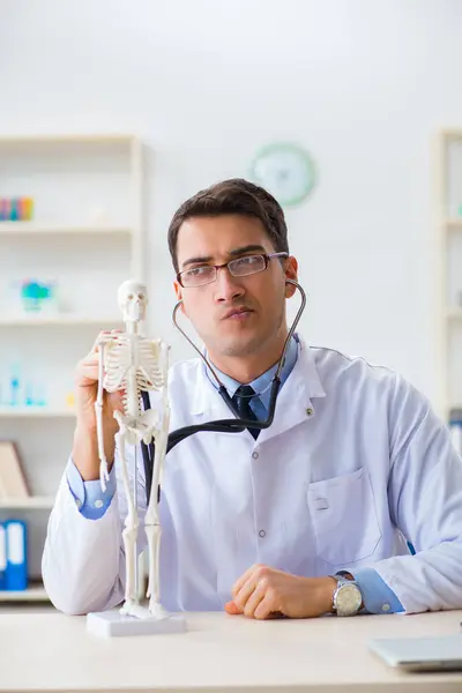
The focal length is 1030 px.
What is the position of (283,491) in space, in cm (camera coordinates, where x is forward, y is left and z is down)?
(185, -9, 26)

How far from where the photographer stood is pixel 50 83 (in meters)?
4.50

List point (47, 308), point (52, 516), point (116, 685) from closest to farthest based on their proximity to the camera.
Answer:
point (116, 685) < point (52, 516) < point (47, 308)

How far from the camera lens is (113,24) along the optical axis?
4527mm

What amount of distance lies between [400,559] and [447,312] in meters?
2.76

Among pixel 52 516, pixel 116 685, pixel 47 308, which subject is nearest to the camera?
pixel 116 685

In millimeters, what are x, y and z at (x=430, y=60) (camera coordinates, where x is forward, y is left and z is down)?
(4492, -866, -1243)

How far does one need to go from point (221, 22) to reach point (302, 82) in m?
0.44

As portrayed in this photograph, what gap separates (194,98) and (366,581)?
3257mm

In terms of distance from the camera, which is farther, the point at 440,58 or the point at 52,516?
the point at 440,58

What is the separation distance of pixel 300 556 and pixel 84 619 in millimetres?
472

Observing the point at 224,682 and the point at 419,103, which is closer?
the point at 224,682

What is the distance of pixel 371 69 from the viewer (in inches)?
177

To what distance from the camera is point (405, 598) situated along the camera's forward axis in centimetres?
156

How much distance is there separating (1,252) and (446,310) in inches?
75.2

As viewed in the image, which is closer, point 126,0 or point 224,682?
point 224,682

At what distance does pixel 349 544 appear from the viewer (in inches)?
73.2

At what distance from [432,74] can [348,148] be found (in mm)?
494

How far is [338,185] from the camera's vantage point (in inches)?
175

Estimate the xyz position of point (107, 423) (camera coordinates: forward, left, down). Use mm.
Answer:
(1549, 184, 115)

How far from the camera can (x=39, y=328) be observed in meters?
4.44

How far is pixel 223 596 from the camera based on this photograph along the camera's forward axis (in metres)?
1.86

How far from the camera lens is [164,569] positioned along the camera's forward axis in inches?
74.7
